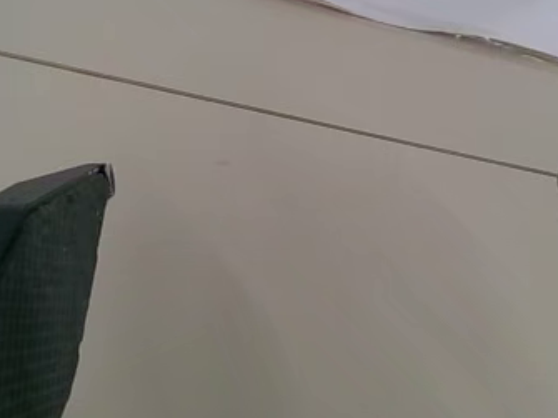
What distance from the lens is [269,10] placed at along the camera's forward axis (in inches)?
13.13

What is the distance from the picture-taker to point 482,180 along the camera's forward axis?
240mm

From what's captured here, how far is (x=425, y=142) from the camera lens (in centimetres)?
25.8

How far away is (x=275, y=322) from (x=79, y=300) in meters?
0.077

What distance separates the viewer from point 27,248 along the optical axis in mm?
73

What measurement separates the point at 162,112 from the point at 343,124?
2.81 inches

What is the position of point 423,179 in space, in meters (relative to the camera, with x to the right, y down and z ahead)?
(0.053, -0.011, 0.236)

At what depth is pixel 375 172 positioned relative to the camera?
23.5cm

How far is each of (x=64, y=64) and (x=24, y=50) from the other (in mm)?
17

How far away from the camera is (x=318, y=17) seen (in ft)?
1.106

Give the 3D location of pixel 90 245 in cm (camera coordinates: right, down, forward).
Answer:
(-2.7, 0.5, 9.6)

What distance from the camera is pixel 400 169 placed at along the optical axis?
239 mm

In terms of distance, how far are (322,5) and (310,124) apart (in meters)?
0.121

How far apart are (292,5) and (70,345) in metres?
0.286

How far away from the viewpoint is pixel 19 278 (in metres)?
0.071

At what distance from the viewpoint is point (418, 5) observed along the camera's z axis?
377 millimetres

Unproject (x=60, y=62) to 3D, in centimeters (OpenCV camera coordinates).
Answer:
(-8.6, -5.8, 25.6)
